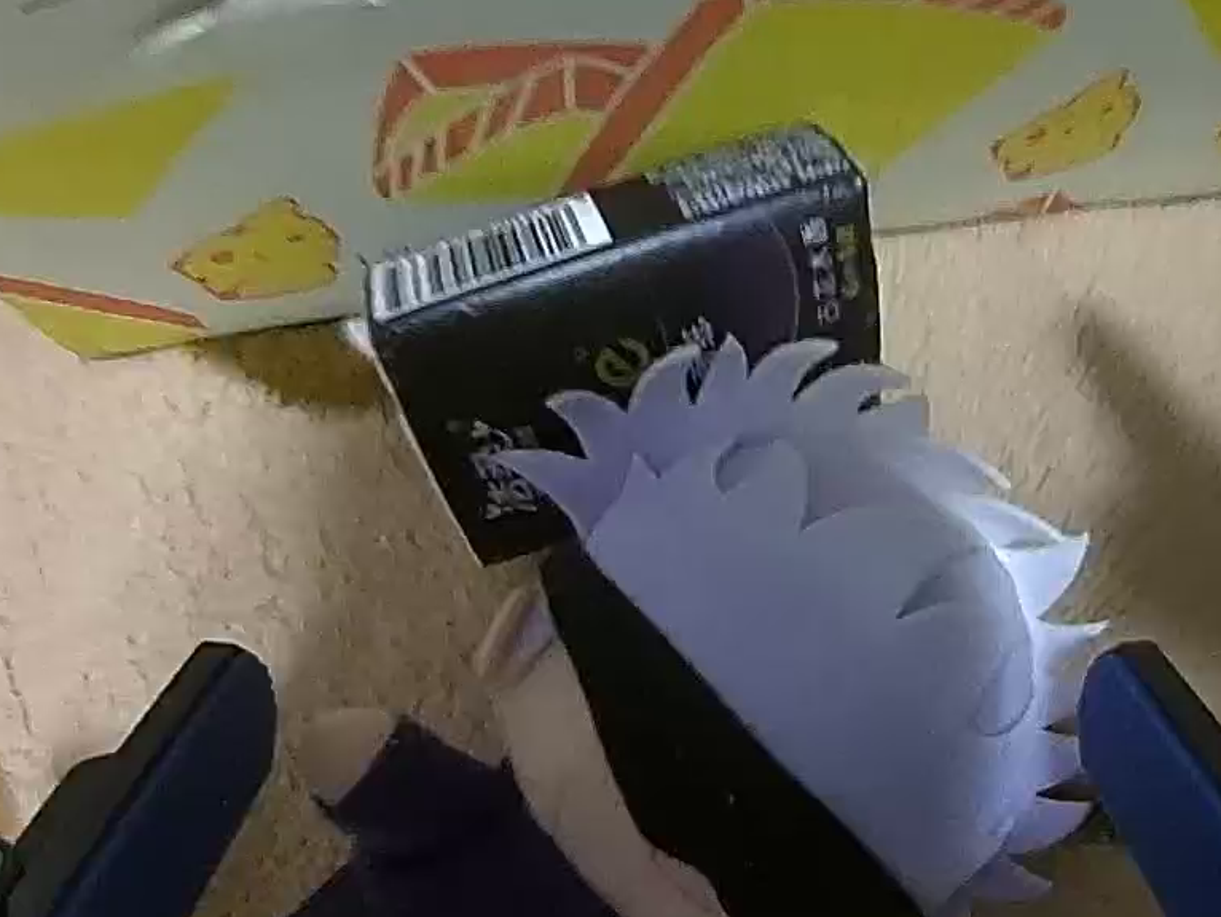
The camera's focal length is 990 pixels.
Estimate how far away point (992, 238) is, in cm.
17.0
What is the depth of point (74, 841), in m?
0.066
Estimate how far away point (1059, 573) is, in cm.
11.2
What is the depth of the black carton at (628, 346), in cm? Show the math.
Real span ≈ 6.3 cm
Edge pixels: (406, 424), (874, 260)
Apparent span = √((874 − 406)² + (424 − 260)²) = 496 px
Distance from the camera = focal length × real span ÷ apparent span = 990 × 6.3 ÷ 496 = 12.6 cm
